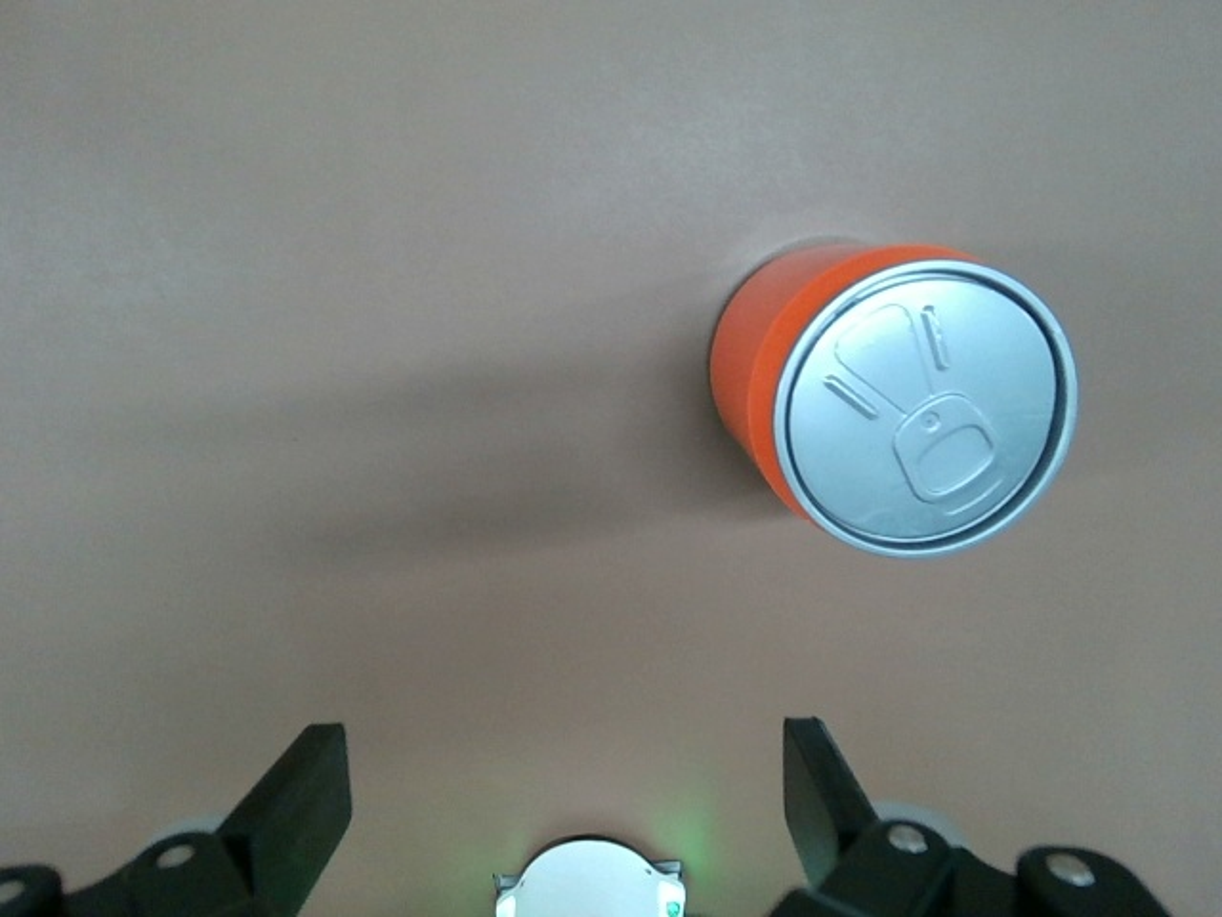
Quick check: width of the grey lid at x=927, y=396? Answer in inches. approximately 6.3 in
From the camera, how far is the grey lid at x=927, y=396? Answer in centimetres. approximately 39.5 cm
